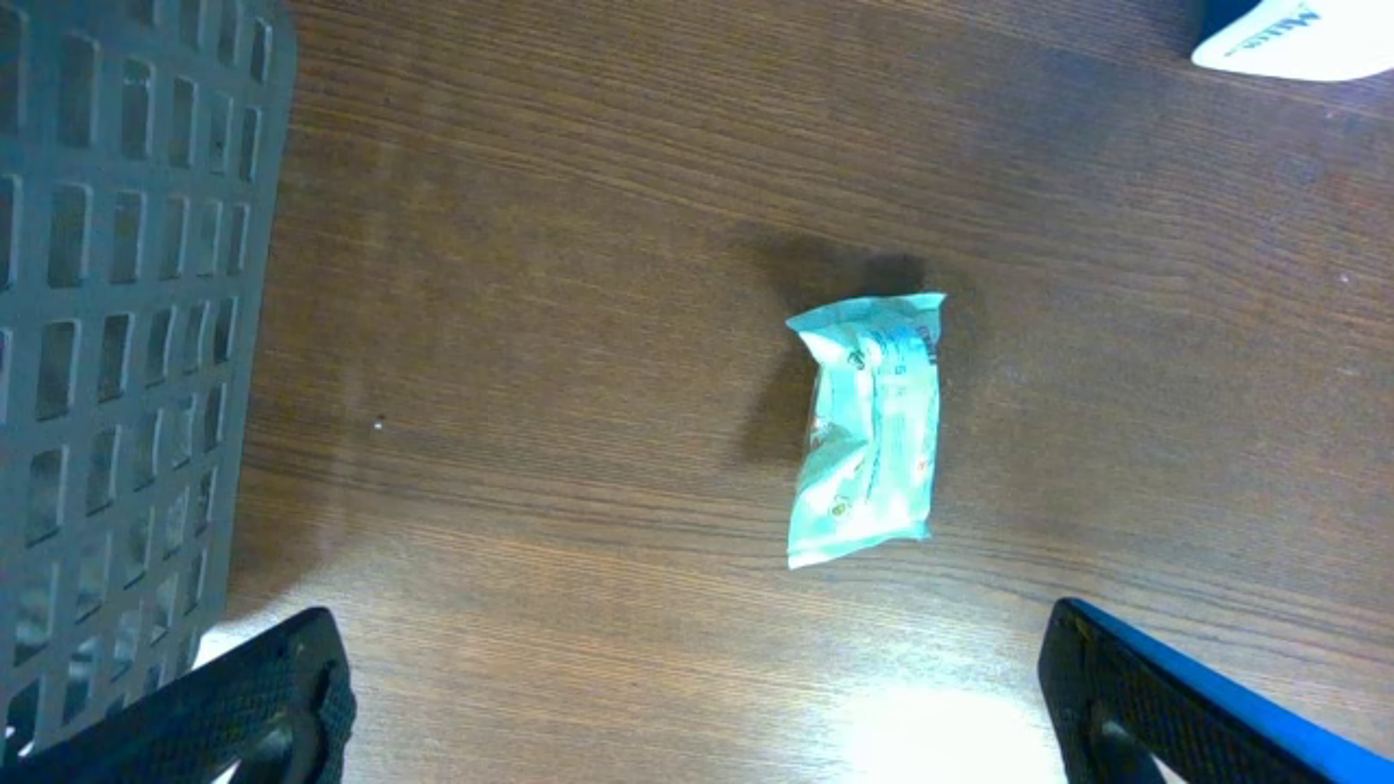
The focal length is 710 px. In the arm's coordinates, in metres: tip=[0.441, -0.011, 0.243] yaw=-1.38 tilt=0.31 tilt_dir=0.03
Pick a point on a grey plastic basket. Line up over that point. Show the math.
Grey plastic basket: at (142, 79)
Spot straight below the gripper: (672, 386)
Error right in the image ~ -0.161 m
Error up in the image ~ 0.109 m
Image right, in the arm's axes = (cos(yaw), sin(yaw)) = (cos(-1.38), sin(-1.38)) = (0.190, -0.982)
Image up, in the arm's axes = (-sin(yaw), cos(yaw)) = (0.982, 0.190)
Move = error right * image right + error up * image up = -0.161 * (0.190, -0.982) + 0.109 * (0.982, 0.190) = (0.076, 0.179) m
Target = tip + move = (0.441, -0.011) + (0.076, 0.179) = (0.517, 0.168) m
Distance to move = sqrt(0.076**2 + 0.179**2) = 0.194 m
Lined up before moving (within 0.02 m)? 0.194 >= 0.02, so no
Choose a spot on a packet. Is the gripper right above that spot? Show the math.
Packet: at (867, 336)
Spot straight below the gripper: (672, 386)
Error right in the image ~ 0.081 m
Error up in the image ~ 0.028 m
Image right, in the arm's axes = (cos(yaw), sin(yaw)) = (cos(-1.38), sin(-1.38)) = (0.190, -0.982)
Image up, in the arm's axes = (-sin(yaw), cos(yaw)) = (0.982, 0.190)
Move = error right * image right + error up * image up = 0.081 * (0.190, -0.982) + 0.028 * (0.982, 0.190) = (0.043, -0.074) m
Target = tip + move = (0.441, -0.011) + (0.043, -0.074) = (0.484, -0.085) m
Distance to move = sqrt(0.043**2 + (-0.074)**2) = 0.086 m
Lined up (within 0.02 m)? 0.086 >= 0.02, so no
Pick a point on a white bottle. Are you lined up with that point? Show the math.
White bottle: at (1294, 40)
Spot straight below the gripper: (672, 386)
Error right in the image ~ 0.260 m
Error up in the image ~ 0.153 m
Image right, in the arm's axes = (cos(yaw), sin(yaw)) = (cos(-1.38), sin(-1.38)) = (0.190, -0.982)
Image up, in the arm's axes = (-sin(yaw), cos(yaw)) = (0.982, 0.190)
Move = error right * image right + error up * image up = 0.260 * (0.190, -0.982) + 0.153 * (0.982, 0.190) = (0.200, -0.226) m
Target = tip + move = (0.441, -0.011) + (0.200, -0.226) = (0.641, -0.237) m
Distance to move = sqrt(0.200**2 + (-0.226)**2) = 0.302 m
Lined up (within 0.02 m)? 0.302 >= 0.02, so no
